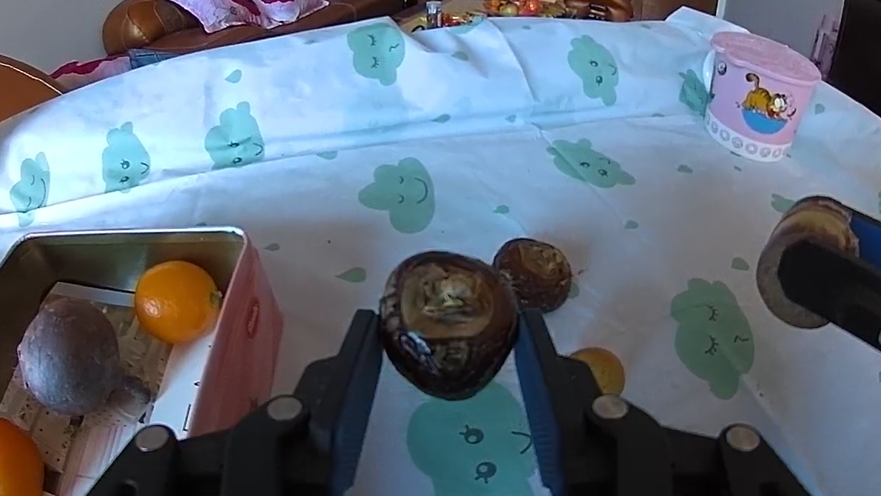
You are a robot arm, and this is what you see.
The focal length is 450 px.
Is a finger opening of 5.9 centimeters too small for the dark brown taro-like root located at (450, 320)? Return a boolean. -> False
Given that the dark brown taro-like root located at (450, 320) won't move, must the metal tin located at (127, 238) go left or right to reach it? -> Right
Please state whether the metal tin located at (127, 238) is down or up from the dark brown taro-like root located at (450, 320) in the image frame. -> Up
If a person carried the dark brown taro-like root located at (450, 320) to the metal tin located at (127, 238), would they be moving it farther from the camera or closer to the camera? -> Farther
